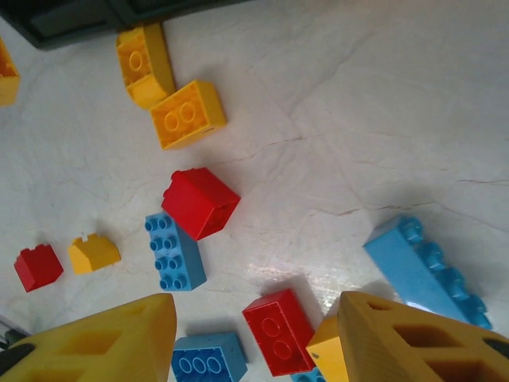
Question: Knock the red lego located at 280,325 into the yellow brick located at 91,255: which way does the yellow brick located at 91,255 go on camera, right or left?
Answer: left

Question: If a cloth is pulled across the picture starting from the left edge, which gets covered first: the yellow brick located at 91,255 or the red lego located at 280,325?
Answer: the yellow brick

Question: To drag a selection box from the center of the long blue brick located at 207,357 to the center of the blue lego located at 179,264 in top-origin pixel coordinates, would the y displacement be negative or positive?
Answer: negative

